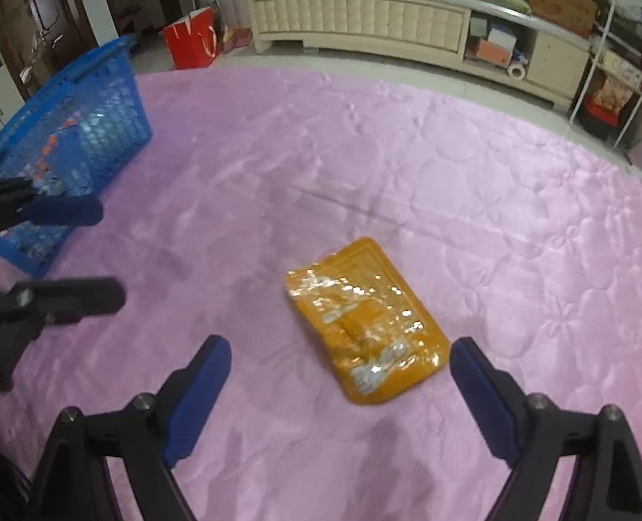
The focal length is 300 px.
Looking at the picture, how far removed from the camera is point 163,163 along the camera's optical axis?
0.834 ft

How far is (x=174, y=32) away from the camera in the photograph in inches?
42.74

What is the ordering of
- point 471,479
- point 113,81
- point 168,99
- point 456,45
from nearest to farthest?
1. point 471,479
2. point 113,81
3. point 168,99
4. point 456,45

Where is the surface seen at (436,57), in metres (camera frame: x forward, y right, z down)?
(1.075, 0.517, -0.941)

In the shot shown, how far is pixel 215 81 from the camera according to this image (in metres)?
0.342

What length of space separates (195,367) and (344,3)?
1536 mm

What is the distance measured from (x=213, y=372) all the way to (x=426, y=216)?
0.160 metres

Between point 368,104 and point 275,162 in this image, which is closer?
point 275,162

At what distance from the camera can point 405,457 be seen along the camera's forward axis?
0.397 feet

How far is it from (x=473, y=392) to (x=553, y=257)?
14.3 centimetres

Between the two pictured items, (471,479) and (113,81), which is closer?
(471,479)

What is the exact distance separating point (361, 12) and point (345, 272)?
1440 mm

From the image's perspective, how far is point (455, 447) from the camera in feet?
0.390

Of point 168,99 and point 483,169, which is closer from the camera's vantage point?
point 483,169

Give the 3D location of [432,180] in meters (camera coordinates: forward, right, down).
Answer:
(0.207, 0.082, -0.059)

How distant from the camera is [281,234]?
19.5 cm

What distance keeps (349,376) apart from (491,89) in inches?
56.54

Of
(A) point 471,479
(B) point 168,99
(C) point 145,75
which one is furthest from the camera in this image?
(C) point 145,75

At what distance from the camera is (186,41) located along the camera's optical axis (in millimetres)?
1159

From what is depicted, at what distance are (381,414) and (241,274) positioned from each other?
115mm

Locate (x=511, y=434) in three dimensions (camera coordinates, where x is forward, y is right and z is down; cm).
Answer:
(5.8, 5.0, 4.7)

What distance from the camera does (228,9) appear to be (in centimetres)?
141.9

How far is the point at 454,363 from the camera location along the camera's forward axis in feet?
0.338
